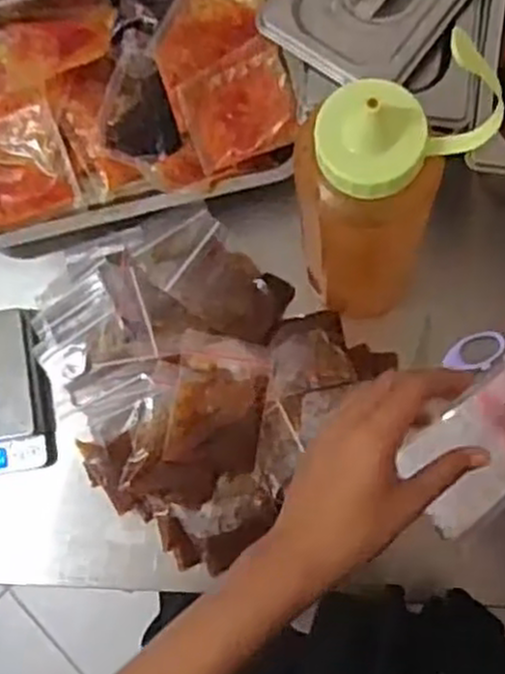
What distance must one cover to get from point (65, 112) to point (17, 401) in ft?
0.739

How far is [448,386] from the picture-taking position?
42.9cm

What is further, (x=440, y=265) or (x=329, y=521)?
(x=440, y=265)

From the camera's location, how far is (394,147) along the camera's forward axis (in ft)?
1.331

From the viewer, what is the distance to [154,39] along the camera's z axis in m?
0.641

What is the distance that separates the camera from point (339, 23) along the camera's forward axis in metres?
0.538

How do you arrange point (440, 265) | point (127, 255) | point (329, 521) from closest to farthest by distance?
point (329, 521)
point (127, 255)
point (440, 265)

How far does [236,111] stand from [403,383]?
30.2cm

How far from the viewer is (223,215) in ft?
2.047

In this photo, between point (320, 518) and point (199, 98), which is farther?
point (199, 98)

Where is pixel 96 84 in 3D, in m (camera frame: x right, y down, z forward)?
(-0.118, -0.190, 0.649)

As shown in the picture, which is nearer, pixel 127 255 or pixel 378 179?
pixel 378 179

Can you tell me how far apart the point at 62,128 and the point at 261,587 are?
0.411m

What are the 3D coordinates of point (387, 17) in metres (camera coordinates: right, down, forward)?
(0.092, -0.206, 0.540)

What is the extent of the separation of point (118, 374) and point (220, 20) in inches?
11.27

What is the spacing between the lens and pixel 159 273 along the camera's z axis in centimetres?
60.0

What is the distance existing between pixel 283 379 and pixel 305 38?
0.231 metres

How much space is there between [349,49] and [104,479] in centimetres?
34.2

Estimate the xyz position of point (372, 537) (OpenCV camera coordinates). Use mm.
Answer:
(64, 106, 392)

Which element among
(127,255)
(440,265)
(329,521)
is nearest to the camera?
(329,521)

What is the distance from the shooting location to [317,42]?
53.4 centimetres

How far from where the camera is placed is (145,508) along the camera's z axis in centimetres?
57.3

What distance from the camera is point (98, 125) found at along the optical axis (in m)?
0.645
